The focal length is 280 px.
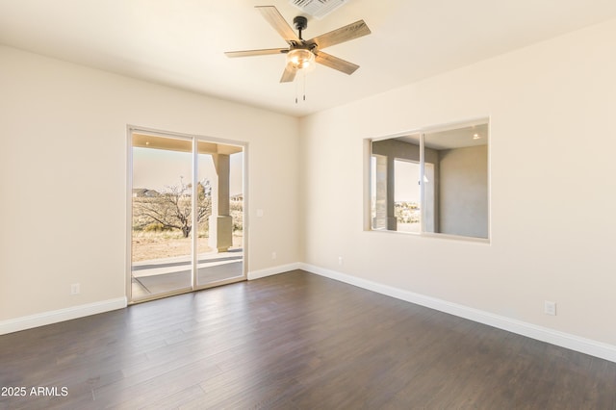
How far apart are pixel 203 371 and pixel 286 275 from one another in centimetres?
287

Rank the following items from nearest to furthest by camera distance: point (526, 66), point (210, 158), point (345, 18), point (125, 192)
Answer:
point (345, 18) → point (526, 66) → point (125, 192) → point (210, 158)

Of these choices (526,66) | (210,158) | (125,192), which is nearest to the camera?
(526,66)

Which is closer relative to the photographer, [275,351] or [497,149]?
[275,351]

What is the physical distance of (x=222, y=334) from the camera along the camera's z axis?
294 cm

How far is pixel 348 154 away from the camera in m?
4.73

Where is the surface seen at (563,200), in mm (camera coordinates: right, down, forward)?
(2480, -42, 2711)

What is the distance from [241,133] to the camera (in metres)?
4.79

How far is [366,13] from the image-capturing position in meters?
2.37

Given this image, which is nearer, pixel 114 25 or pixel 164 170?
pixel 114 25

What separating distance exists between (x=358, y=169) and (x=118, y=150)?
135 inches

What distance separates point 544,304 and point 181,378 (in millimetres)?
3467

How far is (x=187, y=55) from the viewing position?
3084 mm

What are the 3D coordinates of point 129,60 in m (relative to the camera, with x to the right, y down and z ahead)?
(-2.05, -1.66, 3.20)

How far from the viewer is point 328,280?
4863mm

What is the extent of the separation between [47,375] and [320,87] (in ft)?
13.7

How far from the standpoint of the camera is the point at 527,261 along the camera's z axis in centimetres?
292

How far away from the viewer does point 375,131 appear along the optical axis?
4309 millimetres

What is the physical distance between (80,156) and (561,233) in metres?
5.33

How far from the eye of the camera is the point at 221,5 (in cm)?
229

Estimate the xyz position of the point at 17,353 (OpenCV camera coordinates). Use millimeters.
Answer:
(-2663, 1364, 2562)

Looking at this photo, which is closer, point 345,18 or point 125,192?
point 345,18

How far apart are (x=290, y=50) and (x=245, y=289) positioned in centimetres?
342
